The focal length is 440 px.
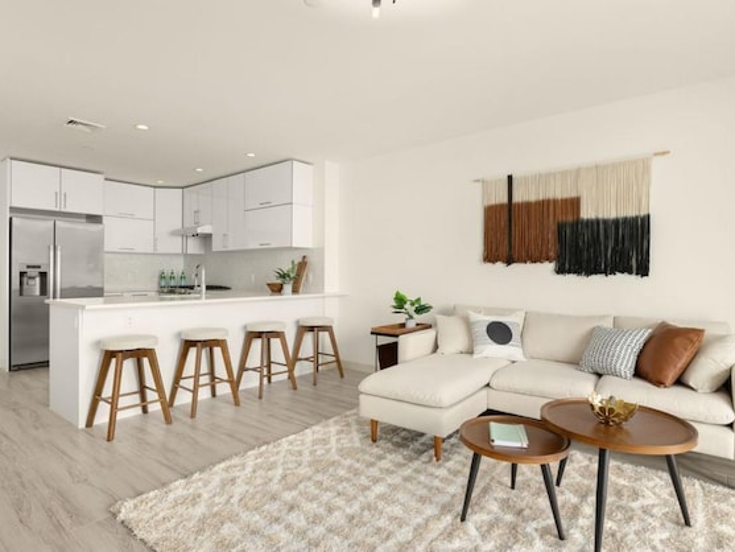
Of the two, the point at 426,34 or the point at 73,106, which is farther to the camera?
the point at 73,106

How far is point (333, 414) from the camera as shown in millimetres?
3605

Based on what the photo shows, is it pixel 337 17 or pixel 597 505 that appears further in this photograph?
pixel 337 17

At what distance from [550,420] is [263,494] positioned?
4.90ft

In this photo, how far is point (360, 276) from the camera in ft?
17.0

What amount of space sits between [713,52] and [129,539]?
4.09 meters

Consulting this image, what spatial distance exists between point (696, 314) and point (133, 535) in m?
3.67

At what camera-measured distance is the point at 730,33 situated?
2.43 meters

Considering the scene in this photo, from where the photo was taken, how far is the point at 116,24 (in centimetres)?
241

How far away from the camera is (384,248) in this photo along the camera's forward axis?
195 inches

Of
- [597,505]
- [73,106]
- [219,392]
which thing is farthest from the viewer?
[219,392]

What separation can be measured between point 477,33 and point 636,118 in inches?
67.4

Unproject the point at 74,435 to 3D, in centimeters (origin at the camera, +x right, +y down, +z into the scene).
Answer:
(-207, 112, 318)

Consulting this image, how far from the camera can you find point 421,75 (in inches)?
118

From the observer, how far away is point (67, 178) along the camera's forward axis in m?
5.54

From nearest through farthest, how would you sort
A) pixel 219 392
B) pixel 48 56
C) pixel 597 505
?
pixel 597 505 < pixel 48 56 < pixel 219 392

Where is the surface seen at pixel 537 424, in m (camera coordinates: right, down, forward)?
(0.87, 0.75, 2.21)

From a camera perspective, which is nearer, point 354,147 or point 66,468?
point 66,468

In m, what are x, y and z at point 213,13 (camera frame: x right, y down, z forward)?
(-0.79, -1.35, 2.30)

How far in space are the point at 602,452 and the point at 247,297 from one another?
3318 mm

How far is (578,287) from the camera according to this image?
3.62 meters

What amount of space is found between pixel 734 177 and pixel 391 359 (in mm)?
3067

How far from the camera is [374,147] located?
469cm
